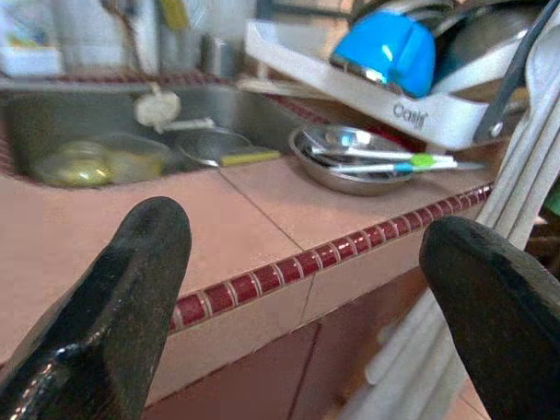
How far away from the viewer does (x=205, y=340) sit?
0.25m

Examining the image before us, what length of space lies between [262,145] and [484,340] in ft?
2.04

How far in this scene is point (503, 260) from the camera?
7.4 centimetres

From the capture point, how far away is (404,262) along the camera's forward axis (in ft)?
1.29

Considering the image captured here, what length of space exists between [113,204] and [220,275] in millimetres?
121

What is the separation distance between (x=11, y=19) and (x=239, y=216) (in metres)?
0.44

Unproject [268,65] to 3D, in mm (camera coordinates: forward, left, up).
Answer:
(649, 20, 253)

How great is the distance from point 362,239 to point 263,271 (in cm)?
10.4

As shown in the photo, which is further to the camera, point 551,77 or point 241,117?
point 241,117

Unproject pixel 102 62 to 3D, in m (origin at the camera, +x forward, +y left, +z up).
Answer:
(0.638, 0.307, 0.256)

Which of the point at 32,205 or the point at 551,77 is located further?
the point at 551,77

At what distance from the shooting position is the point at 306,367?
543 millimetres

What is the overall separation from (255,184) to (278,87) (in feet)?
1.08

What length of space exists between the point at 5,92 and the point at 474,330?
0.60 m

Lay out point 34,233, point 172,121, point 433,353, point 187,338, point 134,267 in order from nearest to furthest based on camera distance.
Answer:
point 134,267, point 187,338, point 34,233, point 433,353, point 172,121

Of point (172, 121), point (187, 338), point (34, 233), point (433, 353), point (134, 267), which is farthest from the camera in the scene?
point (172, 121)

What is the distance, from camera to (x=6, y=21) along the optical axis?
48.4 centimetres

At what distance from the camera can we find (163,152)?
62.8cm

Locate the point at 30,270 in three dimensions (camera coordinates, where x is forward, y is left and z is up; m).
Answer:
(0.240, 0.161, -0.039)

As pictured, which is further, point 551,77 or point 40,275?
point 551,77

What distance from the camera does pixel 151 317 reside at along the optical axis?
0.07m

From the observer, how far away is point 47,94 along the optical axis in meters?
0.52

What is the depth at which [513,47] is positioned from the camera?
15.13 inches
